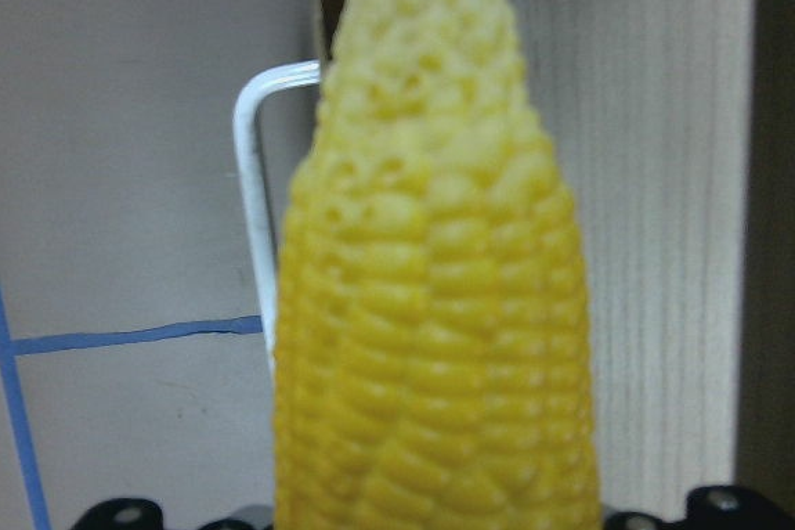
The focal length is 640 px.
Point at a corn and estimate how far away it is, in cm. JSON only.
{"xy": [433, 395], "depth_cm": 9.1}
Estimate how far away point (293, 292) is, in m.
0.10
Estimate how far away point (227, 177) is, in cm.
36.5
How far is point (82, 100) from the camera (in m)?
0.35
